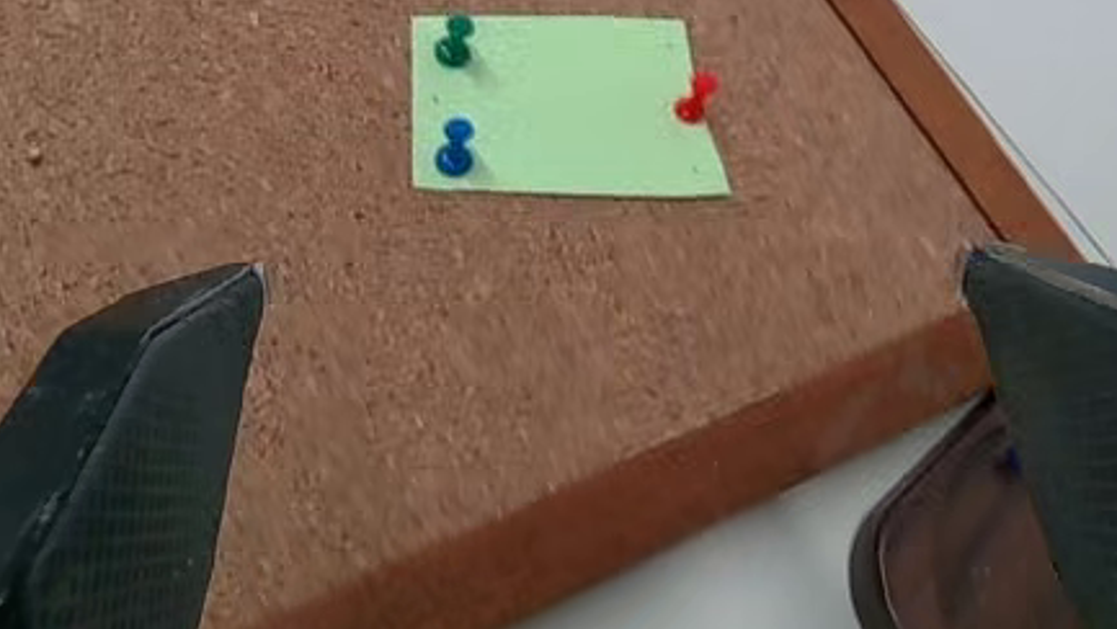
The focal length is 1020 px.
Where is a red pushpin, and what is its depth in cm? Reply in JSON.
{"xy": [692, 101], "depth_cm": 24.5}
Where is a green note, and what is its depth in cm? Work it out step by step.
Location: (571, 109)
Endpoints: (412, 104), (675, 108)
Span in the image = sqrt((675 - 412)^2 + (108 - 104)^2) = 263 px
True span ≈ 6.4 cm
Depth = focal length * true span / span in the image = 1020 * 6.4 / 263 = 24.8 cm
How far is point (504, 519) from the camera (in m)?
0.191
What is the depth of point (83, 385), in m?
0.072
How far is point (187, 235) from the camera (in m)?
0.208
